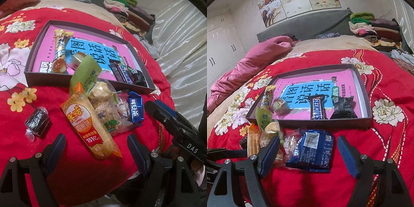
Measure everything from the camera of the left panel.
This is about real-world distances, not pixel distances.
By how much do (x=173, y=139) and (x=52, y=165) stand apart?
0.429 ft

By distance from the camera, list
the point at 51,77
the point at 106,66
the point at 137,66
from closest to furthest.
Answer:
1. the point at 51,77
2. the point at 106,66
3. the point at 137,66

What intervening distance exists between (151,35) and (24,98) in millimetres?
2028

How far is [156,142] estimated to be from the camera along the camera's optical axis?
0.712 ft

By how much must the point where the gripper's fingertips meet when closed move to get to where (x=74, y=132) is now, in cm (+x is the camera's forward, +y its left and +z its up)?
(0.3, 3.2, 0.0)

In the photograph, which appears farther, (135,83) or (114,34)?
(114,34)

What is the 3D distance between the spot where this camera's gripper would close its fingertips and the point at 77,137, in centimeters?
2.9

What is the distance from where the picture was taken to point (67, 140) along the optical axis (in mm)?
121

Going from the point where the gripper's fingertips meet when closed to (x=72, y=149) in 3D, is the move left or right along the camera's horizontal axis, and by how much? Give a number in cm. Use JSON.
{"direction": "left", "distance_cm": 3.4}

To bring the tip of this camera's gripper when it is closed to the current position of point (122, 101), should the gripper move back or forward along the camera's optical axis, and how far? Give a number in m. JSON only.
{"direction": "forward", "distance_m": 0.043}

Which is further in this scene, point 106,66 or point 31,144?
point 106,66

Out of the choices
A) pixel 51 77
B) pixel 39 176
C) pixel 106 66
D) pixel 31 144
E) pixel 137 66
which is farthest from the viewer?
pixel 137 66

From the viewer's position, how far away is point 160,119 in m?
0.120

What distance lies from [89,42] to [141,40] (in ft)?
4.946

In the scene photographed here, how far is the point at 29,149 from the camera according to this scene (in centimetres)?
8.8

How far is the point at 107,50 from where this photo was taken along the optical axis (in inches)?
10.50

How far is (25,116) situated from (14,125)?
0.020 m

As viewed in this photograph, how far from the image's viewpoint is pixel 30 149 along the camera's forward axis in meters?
0.089

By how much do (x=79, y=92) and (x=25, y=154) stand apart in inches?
4.19

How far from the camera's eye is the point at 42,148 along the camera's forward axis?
0.324ft

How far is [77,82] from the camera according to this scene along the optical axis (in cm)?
12.3

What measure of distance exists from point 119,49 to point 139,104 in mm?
236

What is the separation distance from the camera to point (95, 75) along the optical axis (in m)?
0.139

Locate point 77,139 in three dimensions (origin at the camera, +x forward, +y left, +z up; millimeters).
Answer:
(129, 37, -50)

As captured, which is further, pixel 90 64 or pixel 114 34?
pixel 114 34

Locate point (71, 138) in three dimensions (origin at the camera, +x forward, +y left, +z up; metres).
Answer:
(0.125, 0.044, -0.048)

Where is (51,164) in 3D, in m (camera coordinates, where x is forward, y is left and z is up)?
(0.064, 0.044, -0.052)
